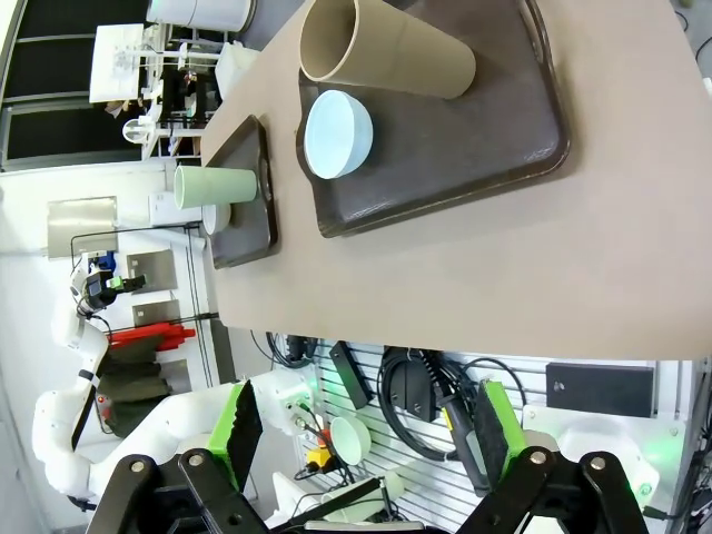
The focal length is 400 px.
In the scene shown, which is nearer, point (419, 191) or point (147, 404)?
point (419, 191)

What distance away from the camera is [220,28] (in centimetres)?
269.9

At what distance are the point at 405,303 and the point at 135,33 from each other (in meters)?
3.298

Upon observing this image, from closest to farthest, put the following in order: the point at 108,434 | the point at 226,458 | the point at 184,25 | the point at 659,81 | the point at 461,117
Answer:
the point at 226,458 < the point at 659,81 < the point at 461,117 < the point at 184,25 < the point at 108,434

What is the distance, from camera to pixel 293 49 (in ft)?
2.072

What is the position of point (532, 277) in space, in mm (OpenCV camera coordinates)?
(159, 1, 353)

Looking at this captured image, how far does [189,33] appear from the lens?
2.882 meters

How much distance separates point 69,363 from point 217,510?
4.378 metres

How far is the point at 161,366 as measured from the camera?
3.832 meters

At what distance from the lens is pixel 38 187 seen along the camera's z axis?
10.119 feet

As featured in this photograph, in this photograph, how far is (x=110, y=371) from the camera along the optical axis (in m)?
3.342

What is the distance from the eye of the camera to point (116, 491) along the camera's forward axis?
72 mm

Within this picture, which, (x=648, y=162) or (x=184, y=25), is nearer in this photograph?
(x=648, y=162)

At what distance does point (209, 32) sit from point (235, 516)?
152.55 inches

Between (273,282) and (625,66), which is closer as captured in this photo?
(625,66)

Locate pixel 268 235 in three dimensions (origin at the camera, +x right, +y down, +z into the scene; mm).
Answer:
(-171, -76, 732)

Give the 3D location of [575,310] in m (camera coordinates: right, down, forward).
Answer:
(0.189, 0.031, 0.320)

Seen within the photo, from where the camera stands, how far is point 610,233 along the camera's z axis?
286 millimetres

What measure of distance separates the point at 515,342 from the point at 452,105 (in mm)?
251

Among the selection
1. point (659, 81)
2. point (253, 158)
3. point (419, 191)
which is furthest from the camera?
point (253, 158)

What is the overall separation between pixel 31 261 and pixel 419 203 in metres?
4.231

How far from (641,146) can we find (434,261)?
25.5 cm

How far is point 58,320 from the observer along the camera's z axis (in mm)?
845
